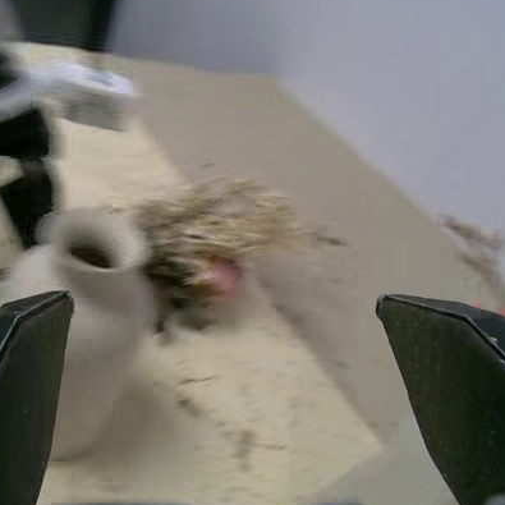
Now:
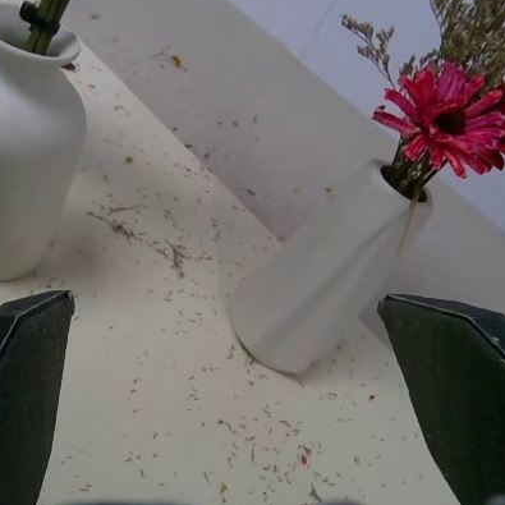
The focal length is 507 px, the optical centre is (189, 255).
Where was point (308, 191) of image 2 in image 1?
hidden
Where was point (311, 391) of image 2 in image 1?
out of view
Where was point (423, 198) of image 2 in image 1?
out of view
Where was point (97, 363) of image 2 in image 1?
out of view
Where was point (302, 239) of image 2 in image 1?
[379, 467]
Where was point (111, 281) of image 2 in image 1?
[164, 470]
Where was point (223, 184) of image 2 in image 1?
[310, 354]
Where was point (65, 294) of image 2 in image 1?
on the gripper
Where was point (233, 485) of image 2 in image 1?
out of view
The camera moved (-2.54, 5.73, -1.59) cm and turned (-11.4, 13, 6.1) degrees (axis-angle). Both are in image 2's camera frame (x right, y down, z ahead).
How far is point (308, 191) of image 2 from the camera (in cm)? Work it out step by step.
Match in image 1: hidden, so can't triangulate
Depth by eye ≈ 54.9 cm
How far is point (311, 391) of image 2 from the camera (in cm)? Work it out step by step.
Match in image 1: out of view, so can't triangulate
Depth by eye ≈ 35.1 cm
